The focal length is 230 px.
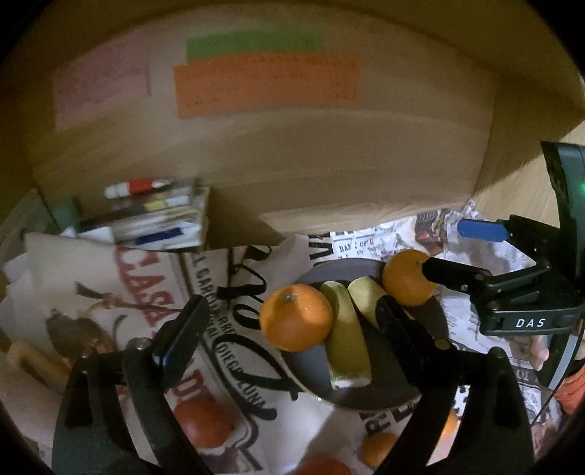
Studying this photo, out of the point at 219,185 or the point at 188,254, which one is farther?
the point at 219,185

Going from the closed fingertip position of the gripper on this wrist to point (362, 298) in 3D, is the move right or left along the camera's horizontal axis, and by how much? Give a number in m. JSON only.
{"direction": "right", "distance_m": 0.073}

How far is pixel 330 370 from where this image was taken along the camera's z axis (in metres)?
0.161

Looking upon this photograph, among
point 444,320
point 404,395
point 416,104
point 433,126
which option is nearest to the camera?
point 404,395

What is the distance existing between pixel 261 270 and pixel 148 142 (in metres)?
0.200

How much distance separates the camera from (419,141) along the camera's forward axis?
268 mm

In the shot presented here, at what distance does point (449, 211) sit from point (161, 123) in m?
0.492

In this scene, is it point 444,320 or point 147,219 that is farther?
point 444,320

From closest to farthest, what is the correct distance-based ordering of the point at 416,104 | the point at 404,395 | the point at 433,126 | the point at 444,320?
the point at 404,395, the point at 444,320, the point at 416,104, the point at 433,126

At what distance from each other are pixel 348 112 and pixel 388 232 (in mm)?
204

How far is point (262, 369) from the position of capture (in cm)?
18.5

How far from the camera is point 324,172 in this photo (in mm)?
271

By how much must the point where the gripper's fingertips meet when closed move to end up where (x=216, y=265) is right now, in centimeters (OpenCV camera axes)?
(-6.5, -0.9, 5.5)

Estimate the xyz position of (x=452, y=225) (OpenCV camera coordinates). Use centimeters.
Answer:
(32.9, -2.0, 37.6)

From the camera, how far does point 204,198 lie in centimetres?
21.2

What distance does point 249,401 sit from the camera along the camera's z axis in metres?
0.160

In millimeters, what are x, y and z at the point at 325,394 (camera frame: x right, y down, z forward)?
(28, 132, 151)

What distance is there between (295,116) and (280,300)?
18.8cm

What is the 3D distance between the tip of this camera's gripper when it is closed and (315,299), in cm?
5.5

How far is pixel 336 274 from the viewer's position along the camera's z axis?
0.265 metres

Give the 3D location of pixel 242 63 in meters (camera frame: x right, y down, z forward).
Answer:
(-0.049, -0.171, 0.171)

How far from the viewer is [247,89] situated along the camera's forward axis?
19.0 centimetres

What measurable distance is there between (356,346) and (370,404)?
56mm

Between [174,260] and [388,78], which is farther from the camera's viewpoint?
[388,78]

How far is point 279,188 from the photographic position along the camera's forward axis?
0.270 m

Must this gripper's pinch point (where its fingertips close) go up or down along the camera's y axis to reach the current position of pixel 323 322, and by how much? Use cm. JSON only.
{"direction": "down", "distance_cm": 3.7}

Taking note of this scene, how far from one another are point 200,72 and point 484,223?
0.312 metres
